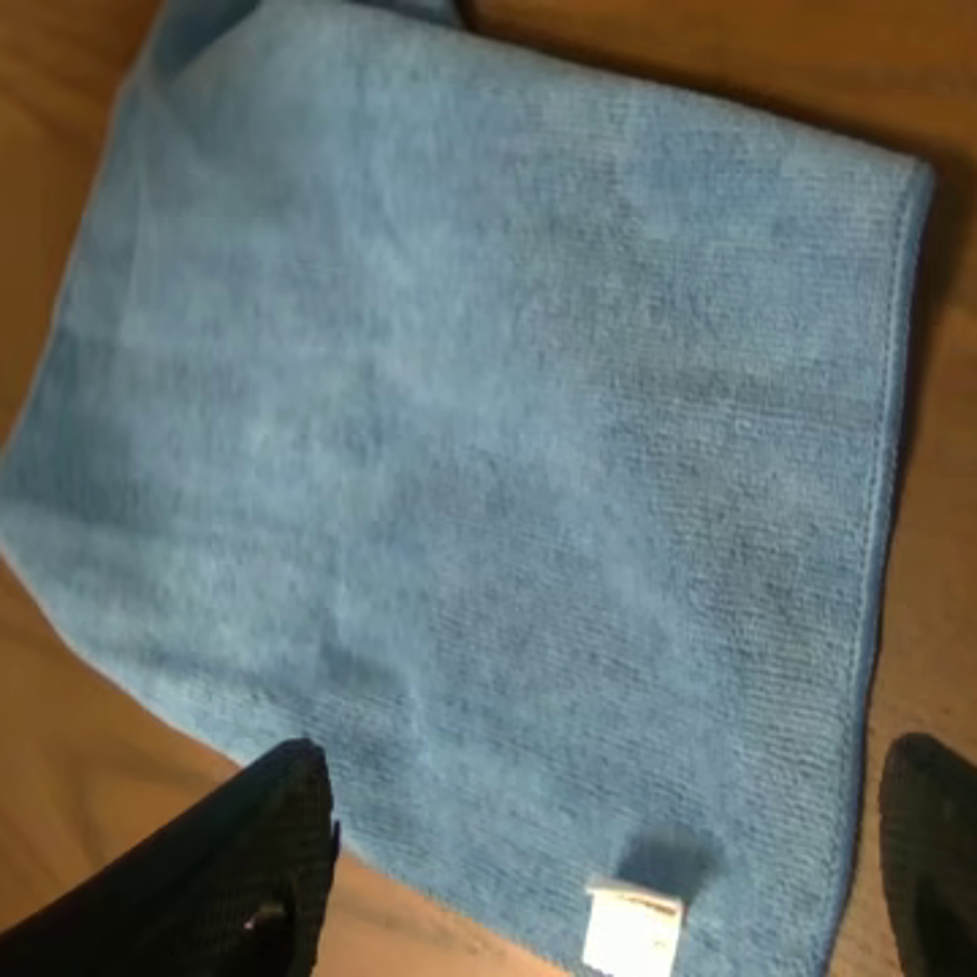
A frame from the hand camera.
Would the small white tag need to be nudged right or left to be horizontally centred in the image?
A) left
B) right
A
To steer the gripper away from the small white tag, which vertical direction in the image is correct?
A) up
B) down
A
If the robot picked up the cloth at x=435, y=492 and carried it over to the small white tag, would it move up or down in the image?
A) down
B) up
A
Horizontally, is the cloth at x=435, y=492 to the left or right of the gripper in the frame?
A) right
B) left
B
